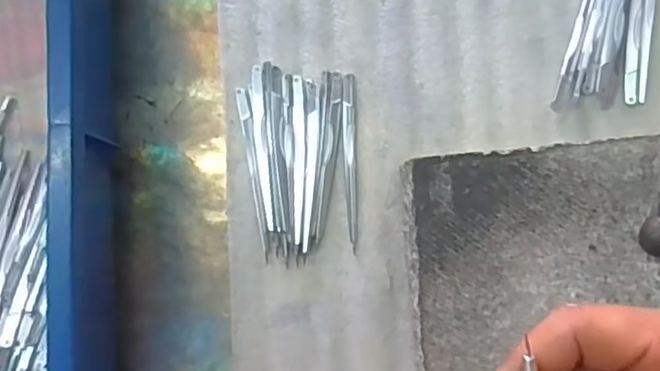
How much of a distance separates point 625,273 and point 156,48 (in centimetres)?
31.0

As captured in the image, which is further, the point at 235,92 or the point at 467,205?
the point at 235,92

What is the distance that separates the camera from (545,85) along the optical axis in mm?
332

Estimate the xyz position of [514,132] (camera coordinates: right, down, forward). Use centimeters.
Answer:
(11.1, -3.1, 33.1)

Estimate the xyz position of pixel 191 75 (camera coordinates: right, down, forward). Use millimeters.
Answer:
(-88, -71, 374)

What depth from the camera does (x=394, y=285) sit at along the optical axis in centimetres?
33.5

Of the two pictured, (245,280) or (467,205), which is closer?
(467,205)

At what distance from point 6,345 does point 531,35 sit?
1.167 ft

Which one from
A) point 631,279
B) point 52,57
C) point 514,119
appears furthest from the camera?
point 514,119

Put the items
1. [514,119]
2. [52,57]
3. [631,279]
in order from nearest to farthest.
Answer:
[631,279], [52,57], [514,119]

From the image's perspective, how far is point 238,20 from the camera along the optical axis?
0.369 meters

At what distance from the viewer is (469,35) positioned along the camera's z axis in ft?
1.130

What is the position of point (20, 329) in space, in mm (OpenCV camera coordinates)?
(-176, 83, 335)

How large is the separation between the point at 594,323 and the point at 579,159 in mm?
118

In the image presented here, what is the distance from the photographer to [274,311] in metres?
0.343

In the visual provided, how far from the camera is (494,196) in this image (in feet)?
0.910

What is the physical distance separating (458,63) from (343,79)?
0.072 meters

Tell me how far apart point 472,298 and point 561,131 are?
0.402 ft

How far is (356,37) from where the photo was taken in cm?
35.5

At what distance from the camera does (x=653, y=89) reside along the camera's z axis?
1.064 ft

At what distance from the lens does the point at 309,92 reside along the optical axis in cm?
35.2

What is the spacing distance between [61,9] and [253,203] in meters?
0.145

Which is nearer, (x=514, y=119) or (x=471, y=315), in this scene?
(x=471, y=315)
